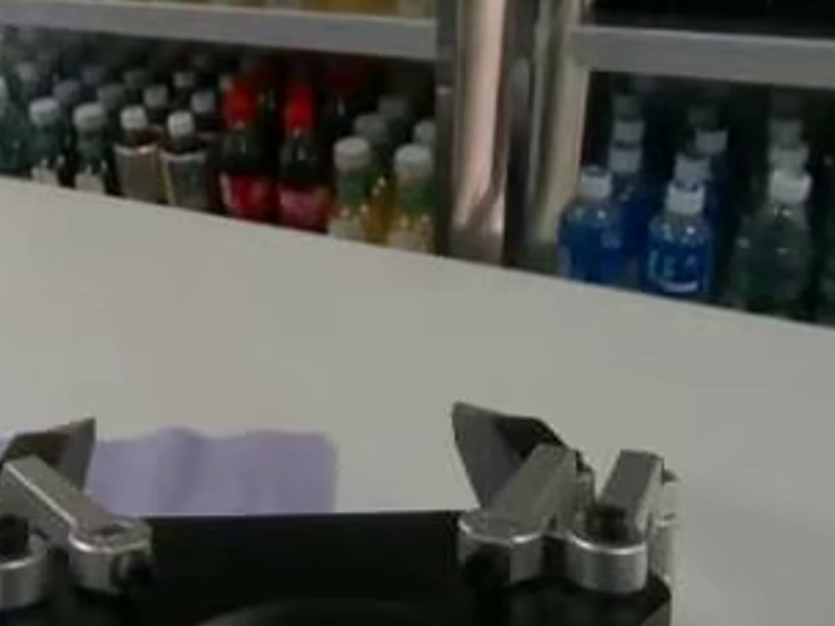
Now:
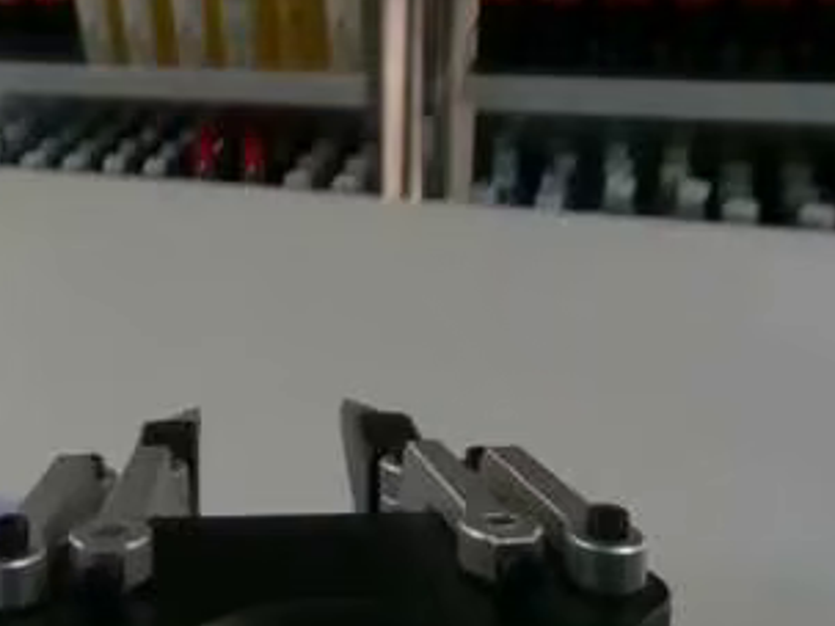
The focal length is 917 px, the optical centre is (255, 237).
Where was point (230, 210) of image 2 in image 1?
[157, 260]
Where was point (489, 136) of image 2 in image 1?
[607, 102]
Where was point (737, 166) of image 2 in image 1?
out of view
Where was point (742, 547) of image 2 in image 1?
out of view
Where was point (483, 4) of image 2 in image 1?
out of view
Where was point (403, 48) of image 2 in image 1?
out of view
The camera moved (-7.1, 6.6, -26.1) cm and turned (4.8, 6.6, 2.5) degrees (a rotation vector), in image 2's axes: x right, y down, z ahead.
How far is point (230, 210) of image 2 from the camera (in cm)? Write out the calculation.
Match in image 1: (157, 260)
Lens distortion: small
With the camera's turn undone = (157, 260) rotated by (-4.8, -6.6, -2.5) degrees = (50, 345)
Shift in x = 50 - 230 = -180 px
Pixels from centre = 50 - 255 = -205 px
Depth = (focal length × move right - pixels from centre × move ahead) / shift = (917 × (-7.1) - (-205) × (-26.1)) / (-180) = (-6510.7 - 5350.5) / (-180) = -11861.2 / (-180) = 65.9 cm
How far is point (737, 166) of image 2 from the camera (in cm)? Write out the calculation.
Match in image 1: out of view, so can't triangulate
Depth ≈ 115.5 cm
